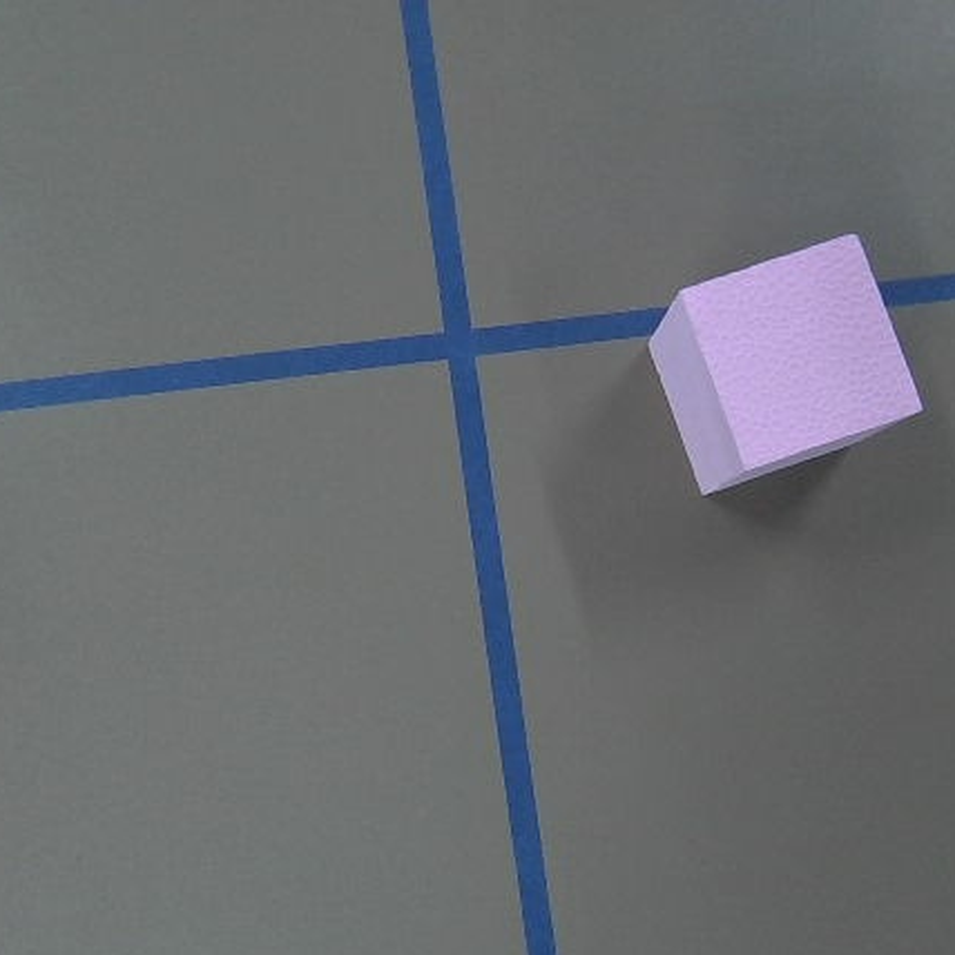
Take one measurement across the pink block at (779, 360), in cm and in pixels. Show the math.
Real size ≈ 6.1 cm
Edge pixels: (747, 268), (814, 455)
Size in the image = √((814 - 747)² + (455 - 268)²) = 199 px
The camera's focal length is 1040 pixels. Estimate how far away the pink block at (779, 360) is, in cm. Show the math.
Distance = focal length · real size / size in the image = 1040 · 6.1 / 199 = 31.9 cm
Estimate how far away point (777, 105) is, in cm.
38.7
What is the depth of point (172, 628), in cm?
36.1
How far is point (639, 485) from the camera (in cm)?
37.5
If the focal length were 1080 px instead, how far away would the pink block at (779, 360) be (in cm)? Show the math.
Distance = focal length · real size / size in the image = 1080 · 6.1 / 199 = 33.1 cm
